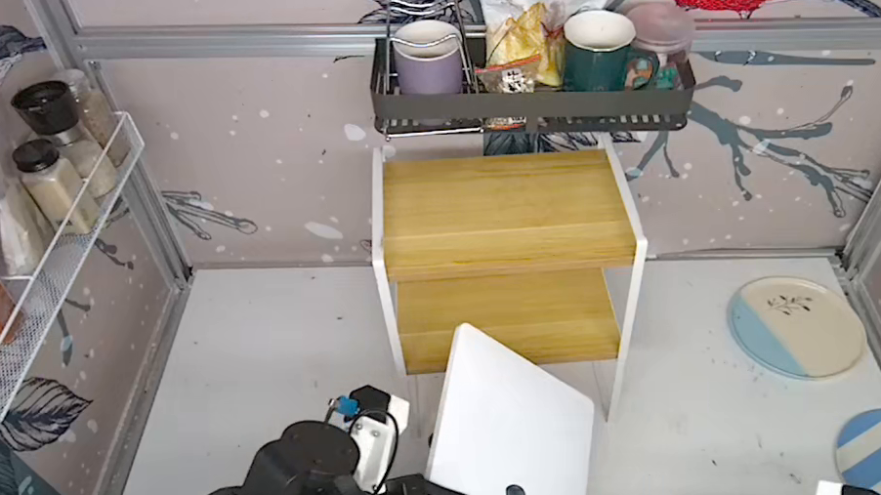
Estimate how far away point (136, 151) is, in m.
0.934
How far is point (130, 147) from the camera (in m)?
0.934
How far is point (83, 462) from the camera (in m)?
0.998
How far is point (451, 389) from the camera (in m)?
0.685
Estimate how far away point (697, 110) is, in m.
1.098
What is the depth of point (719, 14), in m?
0.958
